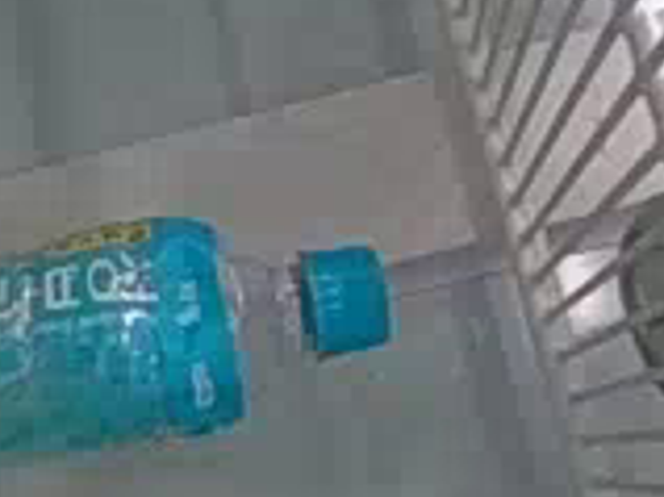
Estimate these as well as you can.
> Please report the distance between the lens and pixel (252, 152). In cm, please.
Approximately 41.4 cm.
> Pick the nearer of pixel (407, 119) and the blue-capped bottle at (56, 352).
The blue-capped bottle at (56, 352), by the look of it.
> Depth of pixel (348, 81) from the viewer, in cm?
42.8 cm.
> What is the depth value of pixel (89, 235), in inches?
That's 9.6 in.
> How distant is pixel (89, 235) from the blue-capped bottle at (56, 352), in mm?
That's roughly 35 mm.
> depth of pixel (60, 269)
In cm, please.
The depth is 23.3 cm.
